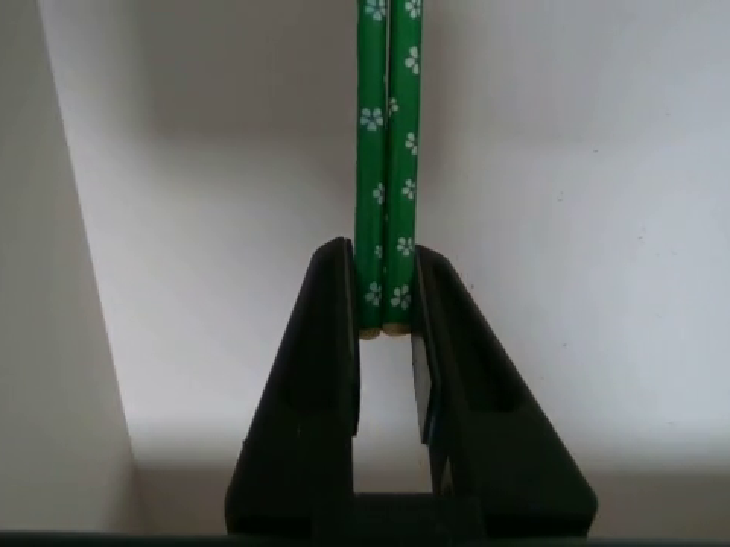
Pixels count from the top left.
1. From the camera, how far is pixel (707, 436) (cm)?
22.1 cm
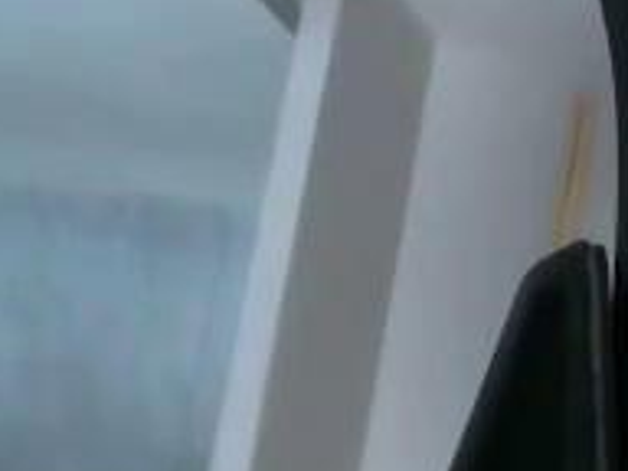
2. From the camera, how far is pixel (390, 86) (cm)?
60.2 cm
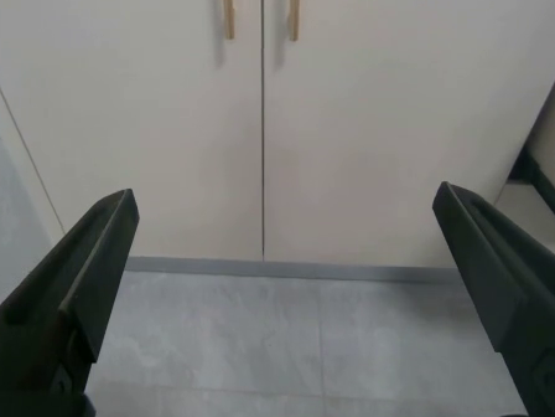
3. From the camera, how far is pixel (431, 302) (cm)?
88.5 cm
